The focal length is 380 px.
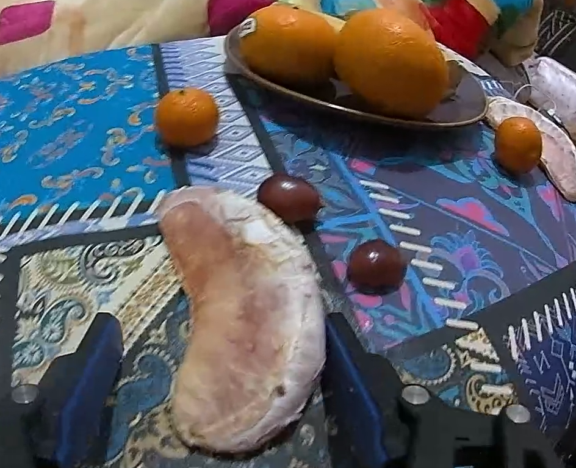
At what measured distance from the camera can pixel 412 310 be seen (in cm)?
13.8

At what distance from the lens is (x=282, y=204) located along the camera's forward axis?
0.150 m

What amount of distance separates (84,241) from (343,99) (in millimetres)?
166

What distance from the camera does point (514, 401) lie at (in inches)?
4.49

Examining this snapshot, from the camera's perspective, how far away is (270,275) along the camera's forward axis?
10.9 cm

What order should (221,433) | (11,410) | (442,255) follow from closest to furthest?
(11,410) < (221,433) < (442,255)

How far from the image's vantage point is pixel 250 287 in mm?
108

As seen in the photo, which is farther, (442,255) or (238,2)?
(238,2)

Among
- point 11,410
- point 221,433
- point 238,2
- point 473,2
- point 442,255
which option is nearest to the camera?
point 11,410

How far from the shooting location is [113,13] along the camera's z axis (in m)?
0.399

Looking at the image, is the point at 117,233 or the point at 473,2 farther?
the point at 473,2

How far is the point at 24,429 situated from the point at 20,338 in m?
0.069

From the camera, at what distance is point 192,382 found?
9.7 centimetres

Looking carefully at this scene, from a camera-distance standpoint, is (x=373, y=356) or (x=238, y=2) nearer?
(x=373, y=356)

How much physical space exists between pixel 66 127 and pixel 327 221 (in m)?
0.158

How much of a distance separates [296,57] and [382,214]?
100mm

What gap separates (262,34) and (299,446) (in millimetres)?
199

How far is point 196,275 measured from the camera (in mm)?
117

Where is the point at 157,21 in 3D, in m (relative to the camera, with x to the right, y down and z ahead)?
(-0.153, -0.266, 0.393)

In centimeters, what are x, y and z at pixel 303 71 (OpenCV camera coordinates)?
(1.1, -9.2, 20.1)

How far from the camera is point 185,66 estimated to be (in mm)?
244

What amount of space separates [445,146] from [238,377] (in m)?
0.192

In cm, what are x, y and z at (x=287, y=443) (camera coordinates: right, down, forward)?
(0.2, 6.2, 10.0)
